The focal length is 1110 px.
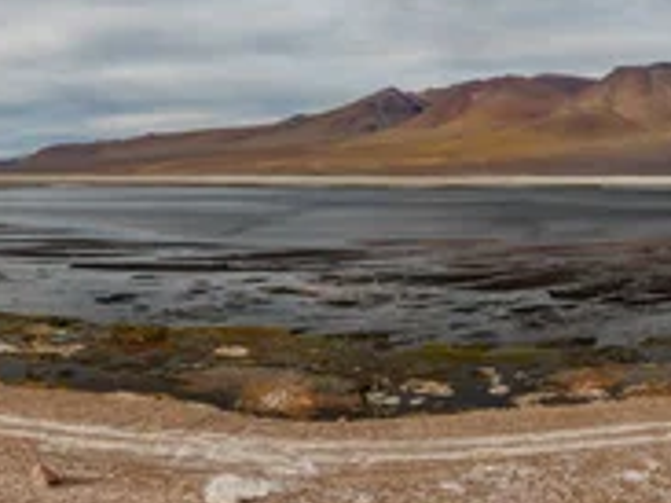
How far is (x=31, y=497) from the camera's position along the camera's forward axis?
16852 millimetres

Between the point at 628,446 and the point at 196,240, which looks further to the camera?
the point at 196,240

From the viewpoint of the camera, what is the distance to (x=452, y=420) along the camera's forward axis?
21476 mm

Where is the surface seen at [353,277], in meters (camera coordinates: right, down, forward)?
(0.88, 1.10, 48.98)

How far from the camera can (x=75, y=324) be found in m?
35.5

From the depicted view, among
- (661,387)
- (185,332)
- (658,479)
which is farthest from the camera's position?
(185,332)

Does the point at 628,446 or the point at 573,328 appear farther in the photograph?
the point at 573,328

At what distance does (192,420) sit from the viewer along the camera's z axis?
2153 centimetres

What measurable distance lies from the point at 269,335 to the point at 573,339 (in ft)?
29.1

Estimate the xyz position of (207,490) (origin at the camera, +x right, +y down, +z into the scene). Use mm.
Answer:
(-1894, 3567, 17068)

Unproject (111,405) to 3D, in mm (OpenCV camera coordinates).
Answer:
(-4429, 3060, 22750)

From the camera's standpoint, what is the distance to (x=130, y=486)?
1736 cm

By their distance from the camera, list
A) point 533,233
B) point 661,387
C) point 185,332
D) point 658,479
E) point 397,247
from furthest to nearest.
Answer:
point 533,233 > point 397,247 > point 185,332 > point 661,387 > point 658,479

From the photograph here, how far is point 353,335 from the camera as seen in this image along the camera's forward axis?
32861 millimetres

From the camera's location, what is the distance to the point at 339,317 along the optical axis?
36.5 m

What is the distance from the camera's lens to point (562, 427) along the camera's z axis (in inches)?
797

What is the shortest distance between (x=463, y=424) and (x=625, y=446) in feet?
11.1

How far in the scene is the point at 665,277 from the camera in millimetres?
47664

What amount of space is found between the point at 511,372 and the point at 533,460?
9.31 metres

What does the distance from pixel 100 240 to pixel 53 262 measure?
56.5 ft

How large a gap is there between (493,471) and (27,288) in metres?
31.9

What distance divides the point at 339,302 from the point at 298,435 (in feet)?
65.1

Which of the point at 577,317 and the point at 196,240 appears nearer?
the point at 577,317
